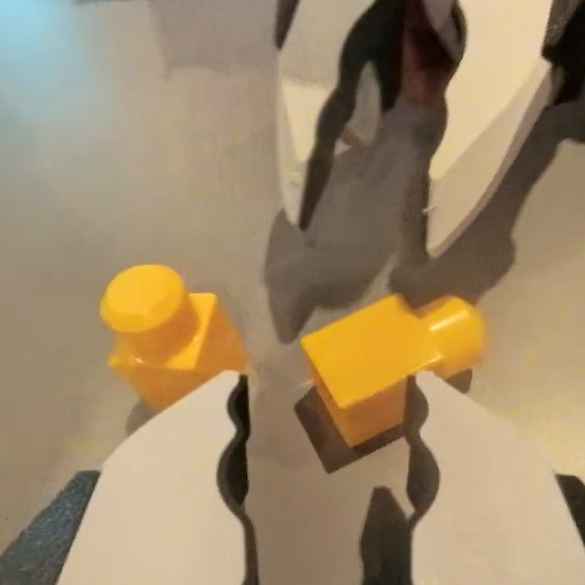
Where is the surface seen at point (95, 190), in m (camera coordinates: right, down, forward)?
(-0.104, -0.048, 0.309)

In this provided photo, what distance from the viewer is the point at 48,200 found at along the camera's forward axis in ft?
1.02

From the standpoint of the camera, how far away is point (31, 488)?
0.20 meters

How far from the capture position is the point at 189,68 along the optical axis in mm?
368

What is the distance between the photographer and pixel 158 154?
0.32 meters

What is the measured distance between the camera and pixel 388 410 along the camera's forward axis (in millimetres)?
170

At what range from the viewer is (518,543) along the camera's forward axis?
7.1 cm

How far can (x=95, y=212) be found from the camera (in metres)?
0.30

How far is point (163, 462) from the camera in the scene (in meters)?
0.09

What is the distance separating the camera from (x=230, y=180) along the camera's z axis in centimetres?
29.2
